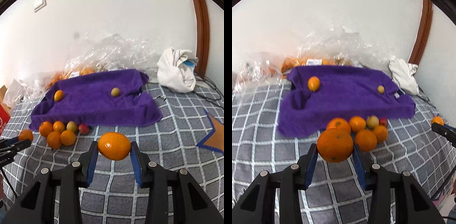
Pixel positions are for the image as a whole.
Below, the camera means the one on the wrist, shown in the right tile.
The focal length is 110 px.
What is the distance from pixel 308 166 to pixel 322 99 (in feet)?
0.616

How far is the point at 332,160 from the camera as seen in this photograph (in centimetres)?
10.2

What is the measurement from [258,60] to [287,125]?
275 millimetres

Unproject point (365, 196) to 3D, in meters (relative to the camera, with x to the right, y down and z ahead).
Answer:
(0.036, 0.124, 0.117)

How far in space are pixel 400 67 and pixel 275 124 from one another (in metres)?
0.507

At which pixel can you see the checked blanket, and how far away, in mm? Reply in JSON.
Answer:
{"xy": [250, 137], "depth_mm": 136}

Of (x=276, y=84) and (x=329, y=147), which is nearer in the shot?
(x=329, y=147)

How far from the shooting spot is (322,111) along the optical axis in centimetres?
17.8

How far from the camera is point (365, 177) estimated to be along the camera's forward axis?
0.221ft

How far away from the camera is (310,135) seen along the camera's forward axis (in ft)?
0.584

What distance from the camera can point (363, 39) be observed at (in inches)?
17.16

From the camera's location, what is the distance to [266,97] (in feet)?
0.707

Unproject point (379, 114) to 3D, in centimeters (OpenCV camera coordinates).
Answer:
(7.8, 0.4, 22.7)

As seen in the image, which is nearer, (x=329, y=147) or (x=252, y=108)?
(x=329, y=147)

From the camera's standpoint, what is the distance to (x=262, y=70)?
23.4 centimetres

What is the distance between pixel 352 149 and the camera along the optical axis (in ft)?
0.353

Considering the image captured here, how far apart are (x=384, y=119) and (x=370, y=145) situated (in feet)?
0.273

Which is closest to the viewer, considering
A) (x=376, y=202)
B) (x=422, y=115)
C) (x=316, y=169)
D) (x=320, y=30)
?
(x=376, y=202)
